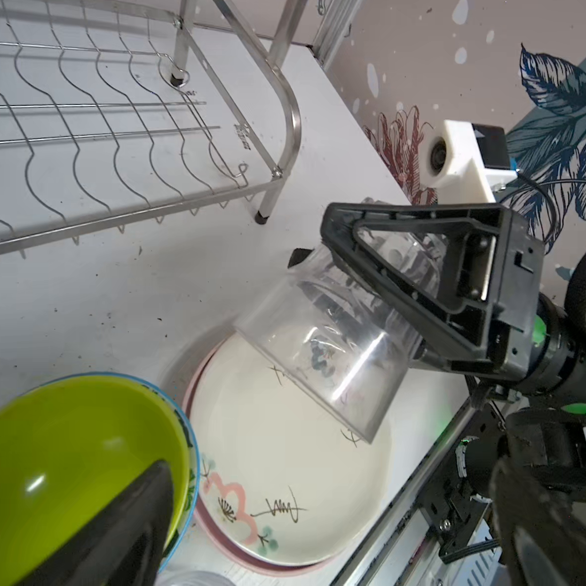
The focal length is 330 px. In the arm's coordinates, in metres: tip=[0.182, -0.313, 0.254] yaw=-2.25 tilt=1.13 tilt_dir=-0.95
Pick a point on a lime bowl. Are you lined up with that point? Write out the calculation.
Lime bowl: pixel (54, 470)
Where the gripper would land, going straight down: (201, 501)
Gap right in the image ≈ -0.082 m
Gap up in the image ≈ 0.015 m
Image right, in the arm's axes = (cos(yaw), sin(yaw)) = (cos(-2.25), sin(-2.25)) = (-0.628, -0.778)
Image up, in the arm's axes = (-sin(yaw), cos(yaw)) = (0.778, -0.628)
Move = gap right × image right + gap up × image up = -0.082 × (-0.628, -0.778) + 0.015 × (0.778, -0.628) = (0.063, 0.054) m
Goal = tip + move = (0.182, -0.313) + (0.063, 0.054) = (0.245, -0.259) m
Length of the move = √(0.063² + 0.054²) = 0.083 m
Lined up (within 0.02 m)? 0.083 ≥ 0.02, so no
